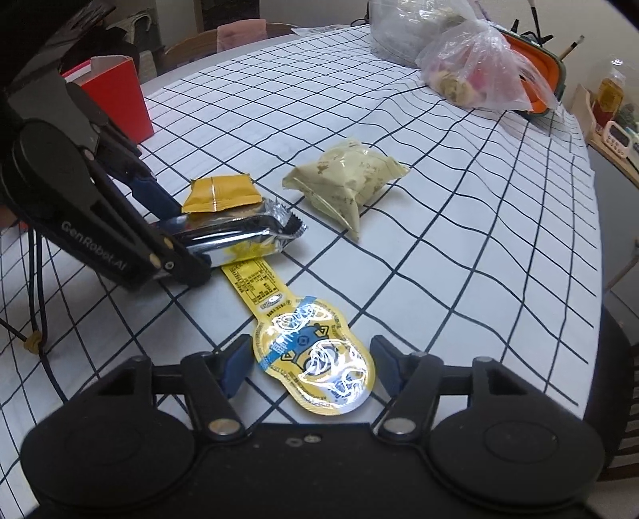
- Could you tell me how far apart the yellow packet near column 304, row 345 and the red box near column 110, row 78 really are, in inches? Format: JSON
- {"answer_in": 13.0}
- Check whether the width of the yellow packet near column 304, row 345 is under 0.79 inches. Format: JSON
- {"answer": false}
- Determine whether the yellow packet near column 304, row 345 or the red box is closer to the camera. Format: JSON
- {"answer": "yellow packet"}
